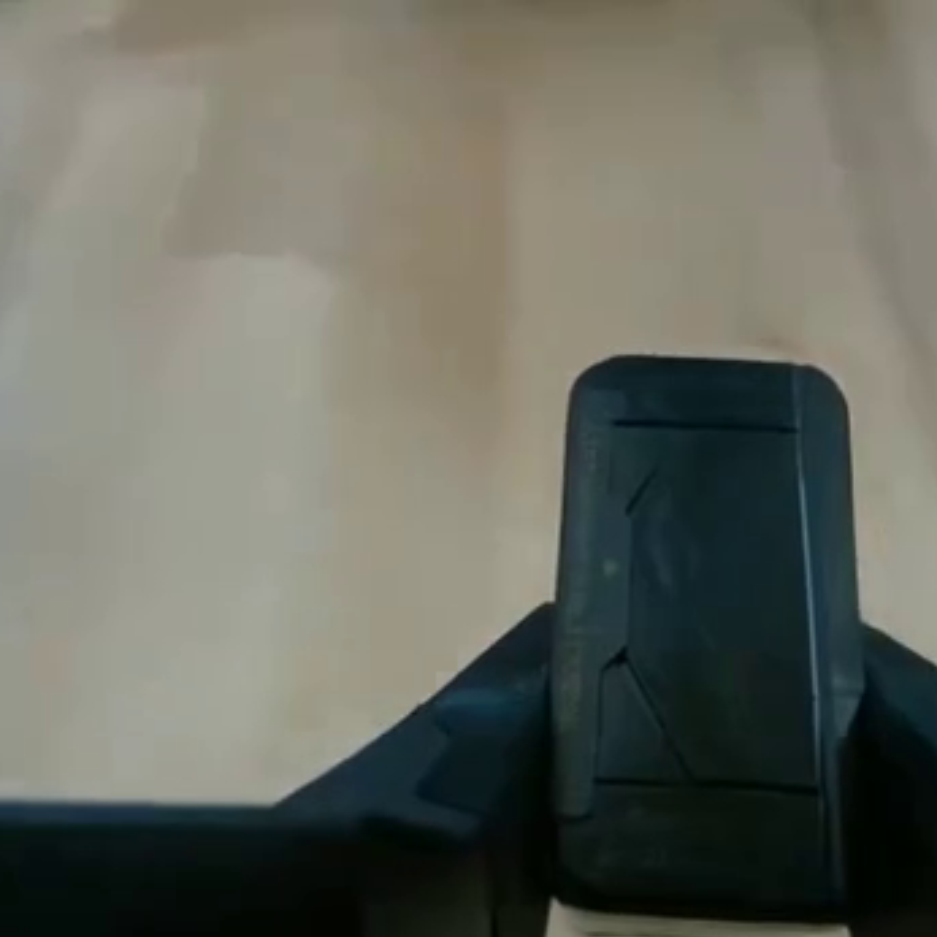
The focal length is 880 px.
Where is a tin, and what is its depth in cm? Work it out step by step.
Location: (702, 624)
Endpoints: (695, 916), (724, 361)
Apparent size = sqrt((724 - 695)**2 + (916 - 361)**2) = 556 px
Real size ~ 5.6 cm
Distance = focal length * real size / apparent size = 880 * 5.6 / 556 = 8.9 cm
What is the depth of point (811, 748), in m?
0.08
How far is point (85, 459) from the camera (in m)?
0.21
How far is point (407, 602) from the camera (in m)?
0.19
